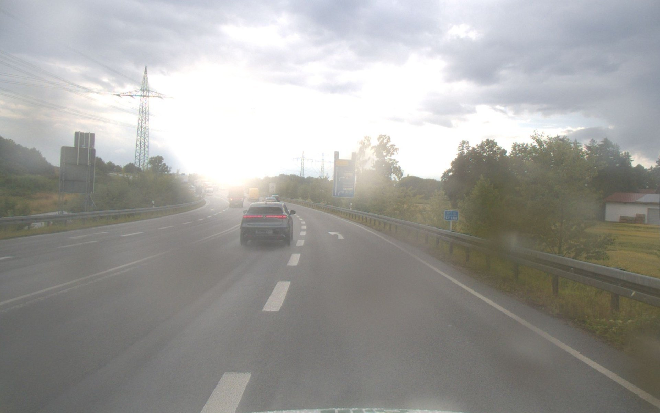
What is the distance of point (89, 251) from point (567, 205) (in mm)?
19435

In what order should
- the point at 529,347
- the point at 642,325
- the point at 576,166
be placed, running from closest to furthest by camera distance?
1. the point at 529,347
2. the point at 642,325
3. the point at 576,166

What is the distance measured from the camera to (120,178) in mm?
68333

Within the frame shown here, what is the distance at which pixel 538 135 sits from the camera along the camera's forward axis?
26.1m

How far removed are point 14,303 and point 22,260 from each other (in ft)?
21.5

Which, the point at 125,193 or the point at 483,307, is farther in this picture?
the point at 125,193

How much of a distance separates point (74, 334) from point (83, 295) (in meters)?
3.10

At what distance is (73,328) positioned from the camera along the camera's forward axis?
22.4ft

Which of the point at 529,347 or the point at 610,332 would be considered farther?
the point at 610,332

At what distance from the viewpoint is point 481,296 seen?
9289 mm

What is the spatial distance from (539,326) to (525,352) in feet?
4.27

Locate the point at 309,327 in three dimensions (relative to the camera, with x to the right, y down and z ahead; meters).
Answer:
(-0.33, 1.49, 7.01)

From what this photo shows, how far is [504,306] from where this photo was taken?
8405 millimetres

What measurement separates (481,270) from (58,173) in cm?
3005

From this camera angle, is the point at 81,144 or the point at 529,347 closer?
the point at 529,347

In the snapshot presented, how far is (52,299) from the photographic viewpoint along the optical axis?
8.96m

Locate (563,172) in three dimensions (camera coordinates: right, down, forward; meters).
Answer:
(10.01, -1.26, 24.31)

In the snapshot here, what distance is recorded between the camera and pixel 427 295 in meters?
9.37

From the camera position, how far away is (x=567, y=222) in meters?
24.9

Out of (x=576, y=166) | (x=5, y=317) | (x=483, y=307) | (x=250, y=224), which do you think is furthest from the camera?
(x=576, y=166)

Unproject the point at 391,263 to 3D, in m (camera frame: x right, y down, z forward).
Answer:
(1.44, 1.48, 14.24)

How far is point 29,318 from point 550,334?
6.76 metres

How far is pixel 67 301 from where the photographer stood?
885 cm
